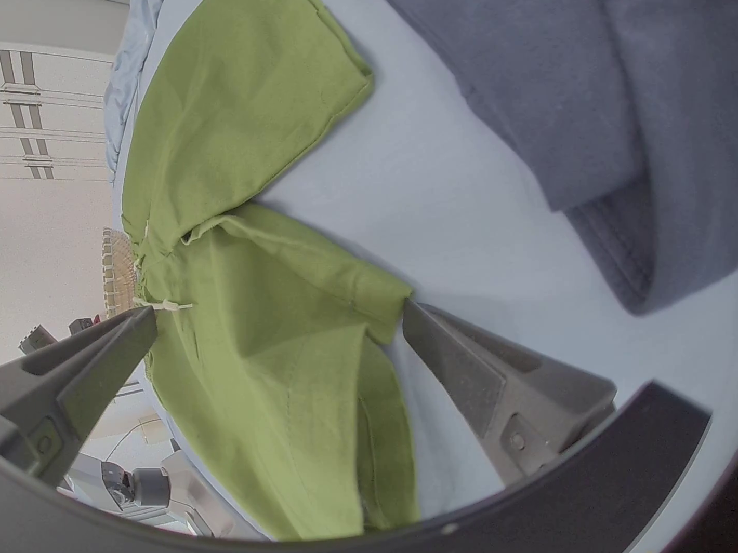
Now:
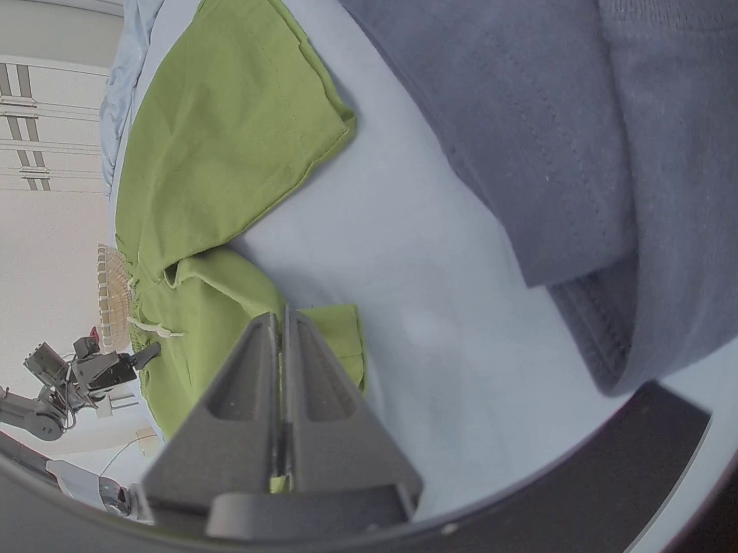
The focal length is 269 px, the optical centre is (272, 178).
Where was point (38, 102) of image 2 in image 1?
[42, 89]
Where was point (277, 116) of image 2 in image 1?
[296, 77]
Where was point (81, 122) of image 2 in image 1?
[84, 109]
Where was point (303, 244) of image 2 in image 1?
[322, 200]
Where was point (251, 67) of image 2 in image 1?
[268, 35]
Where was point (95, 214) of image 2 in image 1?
[98, 202]
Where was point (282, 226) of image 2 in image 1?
[301, 184]
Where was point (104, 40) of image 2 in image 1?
[108, 27]
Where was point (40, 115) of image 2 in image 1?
[44, 102]
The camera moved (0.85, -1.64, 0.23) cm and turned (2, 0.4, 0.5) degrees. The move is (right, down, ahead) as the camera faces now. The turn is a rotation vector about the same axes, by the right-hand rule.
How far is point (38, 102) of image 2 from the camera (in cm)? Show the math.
In image 1: (42, 89)
Lens distortion: too large to triangulate
Estimated depth ≈ 117.8 cm
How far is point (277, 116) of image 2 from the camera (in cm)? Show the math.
In image 1: (296, 77)
Lens distortion: small
With the camera's turn undone = (296, 77) rotated by (-2, -0.4, -0.5) degrees = (293, 87)
Parallax in y = 87 - 116 = -29 px
Pixels from centre = 87 - 178 = -91 px
Depth = (focal length · move down - pixels from centre · move ahead) / parallax = (269 · (-1.64) - (-91) · 0.23) / (-29) = (-441.16 - (-20.93)) / (-29) = -420.23 / (-29) = 14.5 cm
